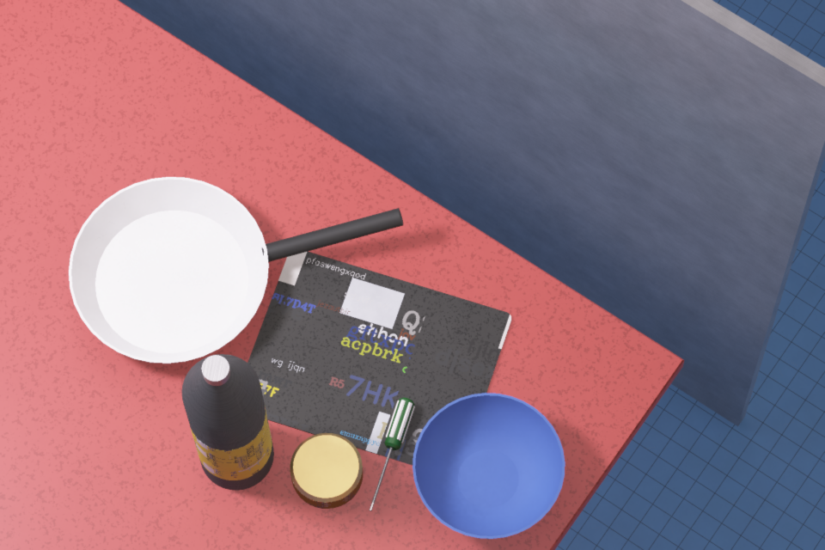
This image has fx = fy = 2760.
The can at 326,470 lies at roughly 323 centimeters from the camera.
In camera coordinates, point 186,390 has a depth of 305 centimeters.
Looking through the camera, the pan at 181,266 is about 336 centimeters away.
